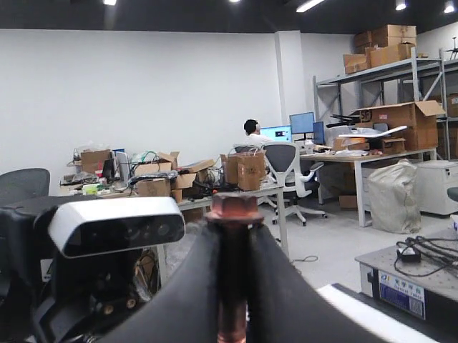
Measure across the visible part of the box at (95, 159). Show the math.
True span ~ 20.0 cm
Endpoints: (95, 151), (97, 170)
Apparent span = sqrt((97 - 95)**2 + (170 - 151)**2) = 19 px
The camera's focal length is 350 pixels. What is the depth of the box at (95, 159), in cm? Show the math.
Distance from the camera = focal length * true span / apparent span = 350 * 20.0 / 19 = 368.4 cm
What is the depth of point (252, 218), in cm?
10.6
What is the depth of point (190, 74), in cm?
445.4
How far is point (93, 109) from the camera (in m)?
3.923
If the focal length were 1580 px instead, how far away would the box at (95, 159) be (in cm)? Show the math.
Distance from the camera = focal length * true span / apparent span = 1580 * 20.0 / 19 = 1663.2 cm
